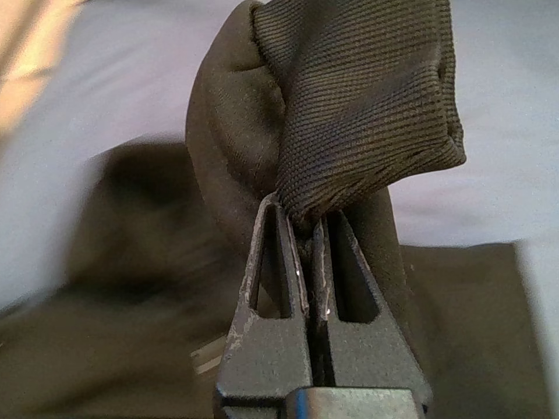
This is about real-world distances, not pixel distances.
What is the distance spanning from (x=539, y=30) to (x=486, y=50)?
0.073m

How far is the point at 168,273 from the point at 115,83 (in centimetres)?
33.0

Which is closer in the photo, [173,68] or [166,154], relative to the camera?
[166,154]

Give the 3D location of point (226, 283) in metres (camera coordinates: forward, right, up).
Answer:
(0.334, -0.048, -0.067)

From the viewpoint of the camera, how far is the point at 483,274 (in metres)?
0.337

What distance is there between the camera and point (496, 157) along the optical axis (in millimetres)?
453

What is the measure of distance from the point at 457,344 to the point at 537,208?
0.672 feet

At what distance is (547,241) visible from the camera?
1.345 feet

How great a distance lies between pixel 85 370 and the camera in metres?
0.290

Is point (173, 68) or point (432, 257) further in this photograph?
point (173, 68)

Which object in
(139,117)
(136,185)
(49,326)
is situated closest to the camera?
(49,326)

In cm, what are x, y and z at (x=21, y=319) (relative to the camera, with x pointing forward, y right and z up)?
(29.6, -21.4, -9.1)

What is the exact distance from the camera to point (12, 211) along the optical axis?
1.395 feet

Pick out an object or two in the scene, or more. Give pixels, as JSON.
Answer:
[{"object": "ribbed sleeve cuff", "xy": [355, 105]}]

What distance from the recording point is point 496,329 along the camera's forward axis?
32.2 cm

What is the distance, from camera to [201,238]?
14.04 inches

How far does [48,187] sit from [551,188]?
23.23 inches

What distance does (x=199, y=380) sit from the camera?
0.300 metres
